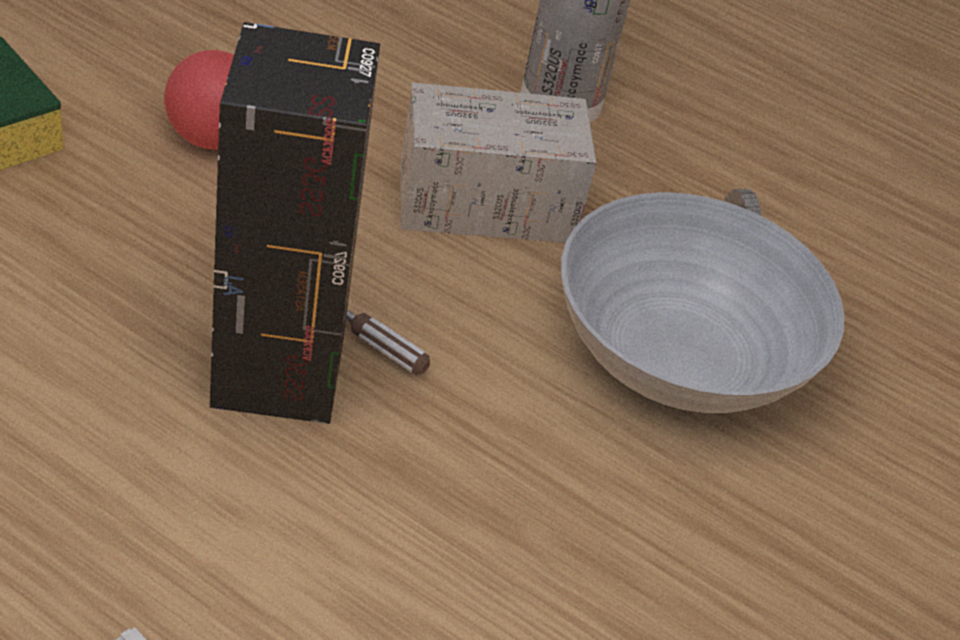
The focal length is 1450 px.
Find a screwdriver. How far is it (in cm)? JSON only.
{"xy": [389, 343], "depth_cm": 87.3}
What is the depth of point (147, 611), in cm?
73.4
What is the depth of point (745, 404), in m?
0.84
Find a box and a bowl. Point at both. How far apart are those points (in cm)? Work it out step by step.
Box: pixel (495, 163), depth ≈ 93.2 cm
Bowl: pixel (699, 301), depth ≈ 95.4 cm
Difference in the image plane ≈ 16.1 cm
Depth difference = 95.4 - 93.2 = 2.2 cm
Straight-line distance = sqrt(difference in the image plane^2 + depth difference^2) = sqrt(16.1^2 + 2.2^2) = 16.2 cm
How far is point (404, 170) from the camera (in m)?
0.98
